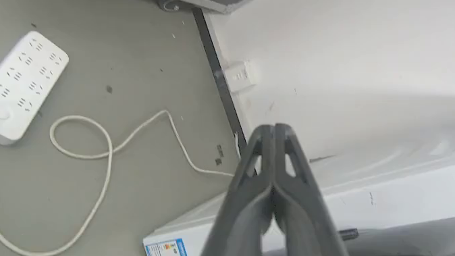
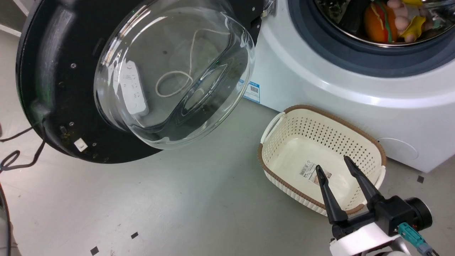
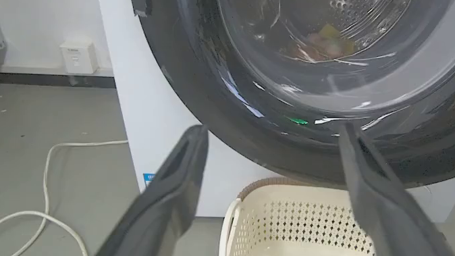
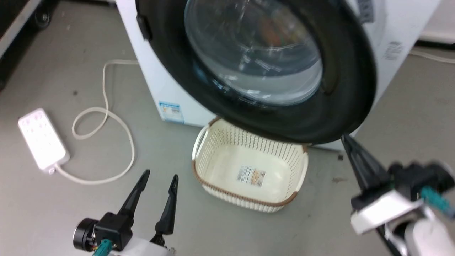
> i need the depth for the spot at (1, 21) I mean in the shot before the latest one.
The range from the camera to the spot at (1, 21) is 110.9 centimeters.
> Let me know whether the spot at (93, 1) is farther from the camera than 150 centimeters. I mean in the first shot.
no
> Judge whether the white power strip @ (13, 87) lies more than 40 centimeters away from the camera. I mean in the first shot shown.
yes
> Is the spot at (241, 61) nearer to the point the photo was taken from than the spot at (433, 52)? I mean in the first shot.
no
